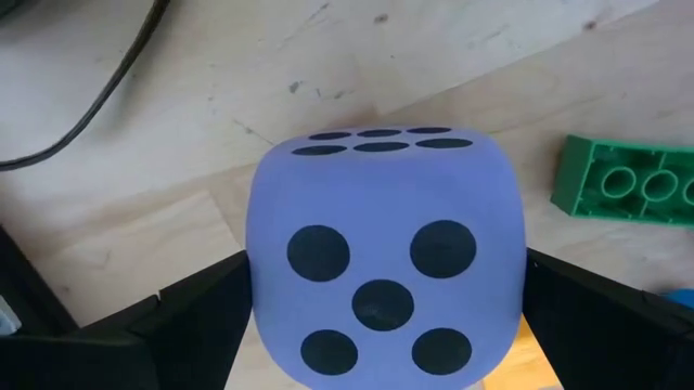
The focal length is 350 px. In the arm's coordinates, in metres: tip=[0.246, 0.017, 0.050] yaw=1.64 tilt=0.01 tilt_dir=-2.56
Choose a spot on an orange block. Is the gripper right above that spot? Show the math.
Orange block: pixel (524, 373)
Going straight down, the gripper lands at: (382, 259)
Gap right in the picture ≈ 0.067 m
Gap up in the picture ≈ -0.071 m
Picture right, in the arm's axes = (cos(yaw), sin(yaw)) = (cos(1.64), sin(1.64)) = (-0.069, 0.998)
Picture up, in the arm's axes = (-sin(yaw), cos(yaw)) = (-0.998, -0.069)
Move = gap right × picture right + gap up × picture up = 0.067 × (-0.069, 0.998) + (-0.071) × (-0.998, -0.069) = (0.066, 0.072) m
New position = tip + move = (0.246, 0.017) + (0.066, 0.072) = (0.312, 0.089) m
Length of the move = √(0.066² + 0.072²) = 0.098 m
Lined up (within 0.02 m)? 0.098 ≥ 0.02, so no
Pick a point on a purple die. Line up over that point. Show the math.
Purple die: pixel (386, 239)
Going straight down, the gripper lands at: (382, 259)
Gap right in the picture ≈ -0.001 m
Gap up in the picture ≈ 0.015 m
Picture right, in the arm's axes = (cos(yaw), sin(yaw)) = (cos(1.64), sin(1.64)) = (-0.069, 0.998)
Picture up, in the arm's axes = (-sin(yaw), cos(yaw)) = (-0.998, -0.069)
Move = gap right × picture right + gap up × picture up = -0.001 × (-0.069, 0.998) + 0.015 × (-0.998, -0.069) = (-0.015, -0.002) m
New position = tip + move = (0.246, 0.017) + (-0.015, -0.002) = (0.231, 0.015) m
Length of the move = √((-0.015)² + (-0.002)²) = 0.015 m
Lined up before moving (within 0.02 m)? 0.015 < 0.02, so yes
